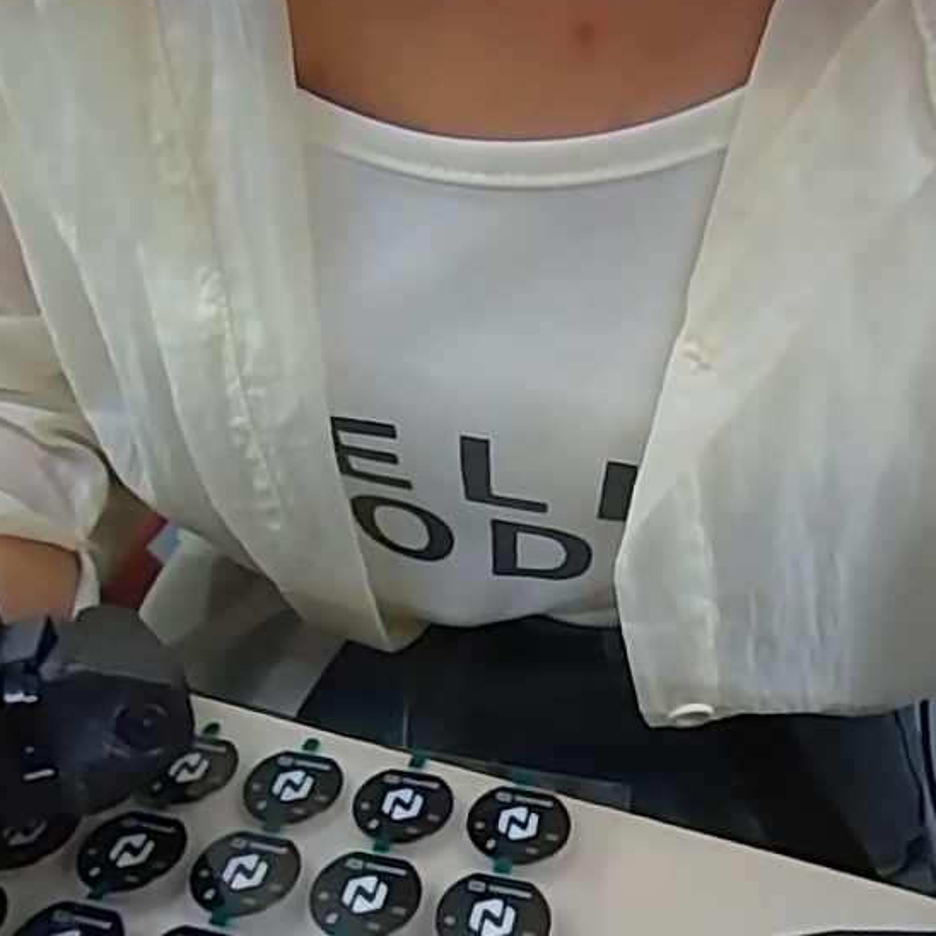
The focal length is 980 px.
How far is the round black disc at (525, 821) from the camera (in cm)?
23.6
